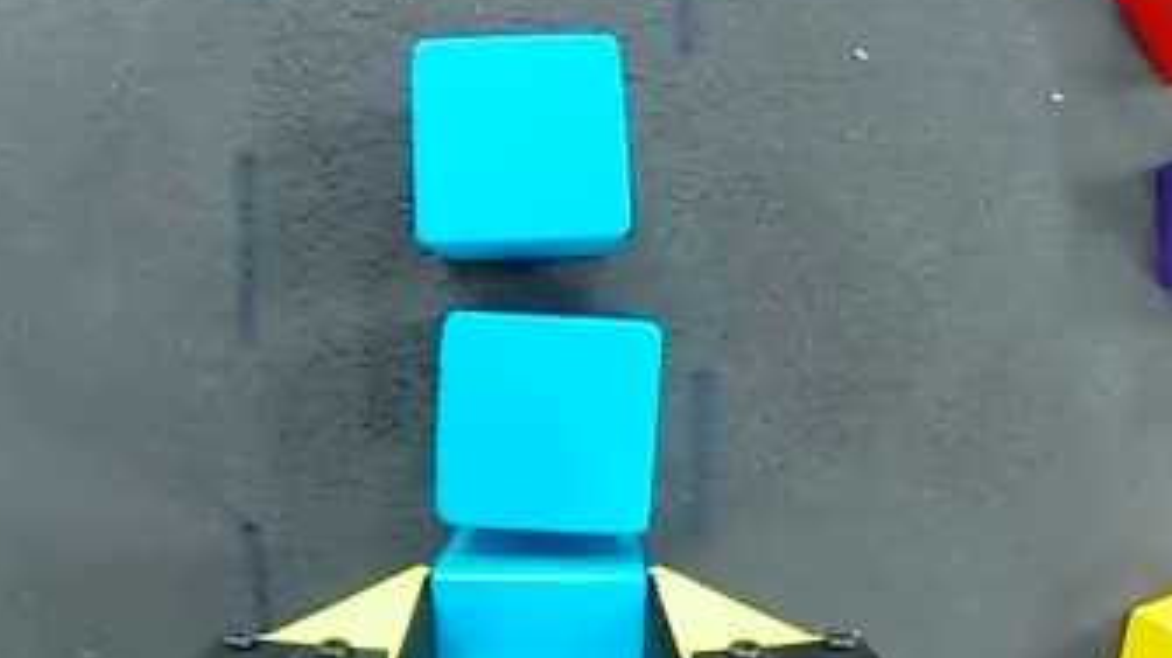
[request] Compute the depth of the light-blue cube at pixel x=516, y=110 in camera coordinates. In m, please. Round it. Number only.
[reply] 0.10
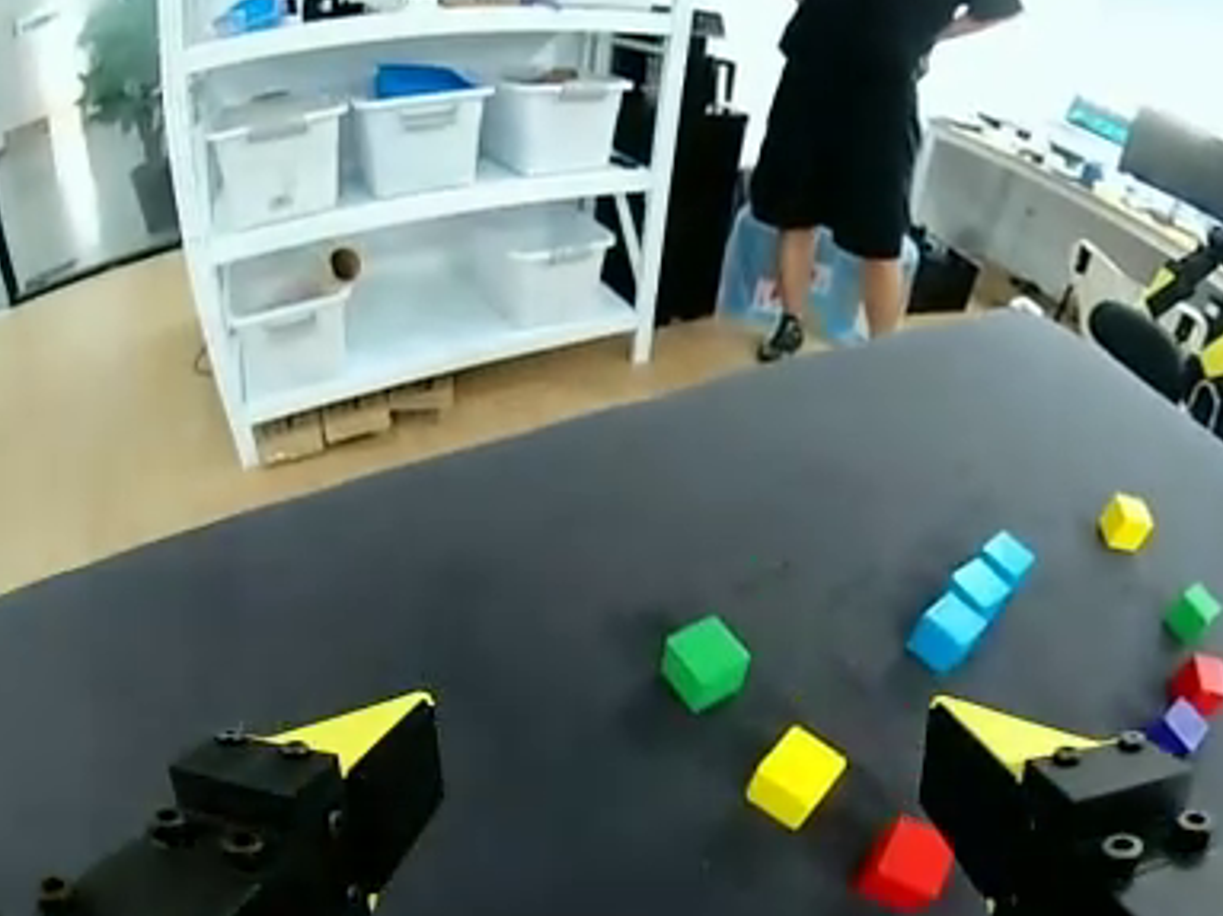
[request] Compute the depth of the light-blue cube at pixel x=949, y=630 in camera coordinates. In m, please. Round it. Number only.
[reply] 0.33
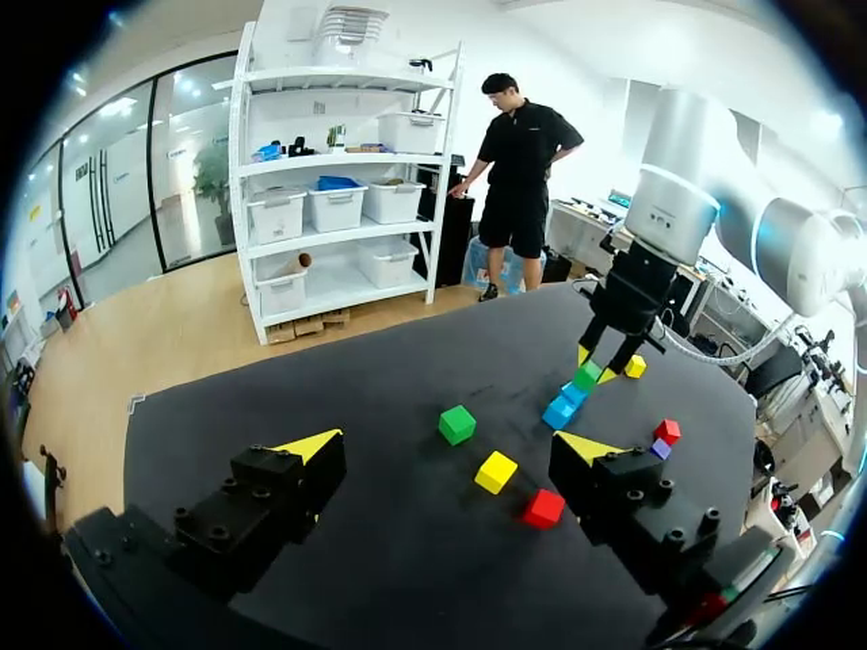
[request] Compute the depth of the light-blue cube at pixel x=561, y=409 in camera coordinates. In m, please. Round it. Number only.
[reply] 0.34
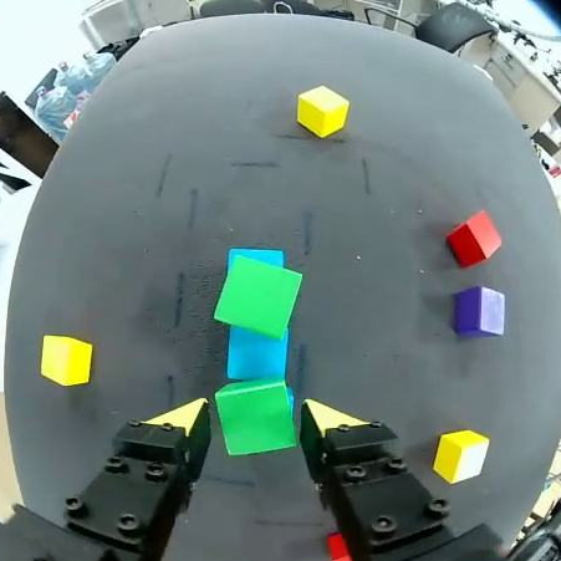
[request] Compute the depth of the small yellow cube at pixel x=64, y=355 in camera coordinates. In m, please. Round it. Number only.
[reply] 0.14
